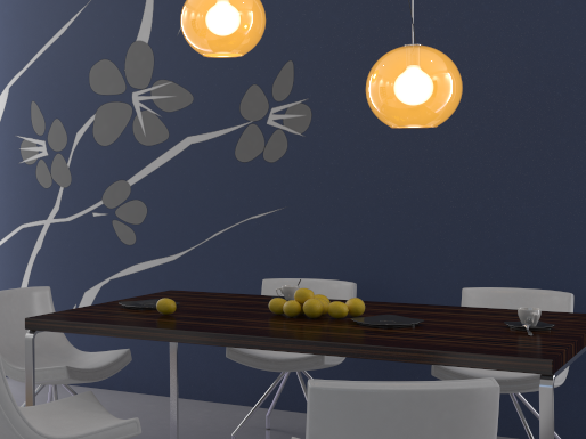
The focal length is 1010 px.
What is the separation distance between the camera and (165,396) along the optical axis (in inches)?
244

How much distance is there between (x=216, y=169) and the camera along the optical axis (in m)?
5.99

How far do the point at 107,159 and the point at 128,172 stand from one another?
179 mm

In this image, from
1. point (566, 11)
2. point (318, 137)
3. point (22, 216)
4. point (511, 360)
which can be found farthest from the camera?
point (22, 216)

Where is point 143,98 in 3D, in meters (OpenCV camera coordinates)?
(-0.93, -0.75, 6.19)

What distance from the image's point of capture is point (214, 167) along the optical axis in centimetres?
599

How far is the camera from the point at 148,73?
6.16 meters

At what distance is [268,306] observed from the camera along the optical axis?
14.5 ft

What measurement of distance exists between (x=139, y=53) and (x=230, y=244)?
1.33 meters

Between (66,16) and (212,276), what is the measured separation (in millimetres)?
1961

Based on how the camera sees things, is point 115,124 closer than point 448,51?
No

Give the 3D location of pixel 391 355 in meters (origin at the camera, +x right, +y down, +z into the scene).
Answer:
(0.32, 0.44, 3.37)

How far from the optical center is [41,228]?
258 inches

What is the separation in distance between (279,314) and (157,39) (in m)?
2.61

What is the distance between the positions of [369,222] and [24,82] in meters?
2.58

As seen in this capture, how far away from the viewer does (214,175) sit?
6.00 metres

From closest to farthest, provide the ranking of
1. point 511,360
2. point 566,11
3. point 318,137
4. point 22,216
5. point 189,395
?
point 511,360
point 566,11
point 318,137
point 189,395
point 22,216

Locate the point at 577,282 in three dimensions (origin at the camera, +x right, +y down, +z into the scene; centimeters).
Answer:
(139, 31, 517)

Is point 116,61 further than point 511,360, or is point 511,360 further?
point 116,61

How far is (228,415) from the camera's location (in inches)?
226

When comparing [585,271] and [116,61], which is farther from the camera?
[116,61]

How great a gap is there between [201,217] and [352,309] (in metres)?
2.19

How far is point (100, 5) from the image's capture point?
6292 millimetres
